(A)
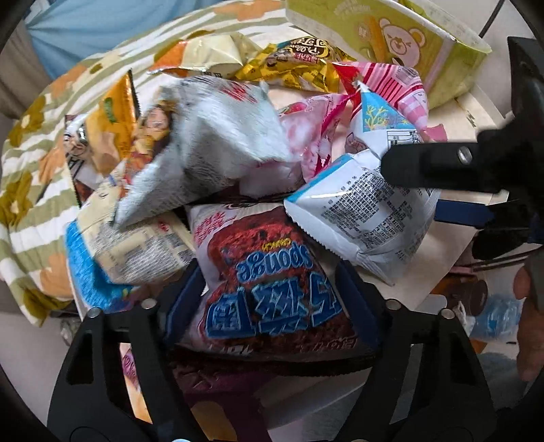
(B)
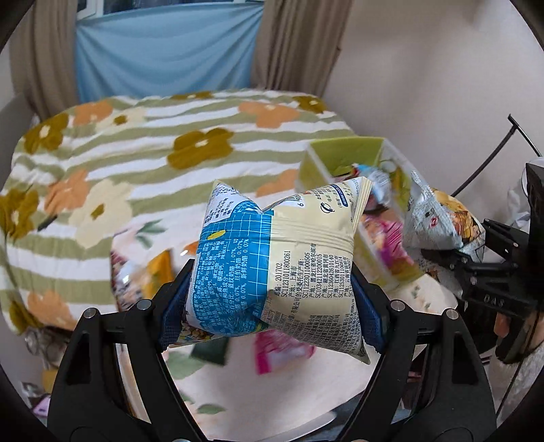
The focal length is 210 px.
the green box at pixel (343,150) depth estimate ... 443 millimeters
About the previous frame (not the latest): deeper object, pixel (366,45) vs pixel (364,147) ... pixel (366,45)
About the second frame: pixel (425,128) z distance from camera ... 763 millimeters
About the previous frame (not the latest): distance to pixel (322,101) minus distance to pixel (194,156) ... 51 millimeters
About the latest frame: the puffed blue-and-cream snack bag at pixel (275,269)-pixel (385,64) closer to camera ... the puffed blue-and-cream snack bag at pixel (275,269)
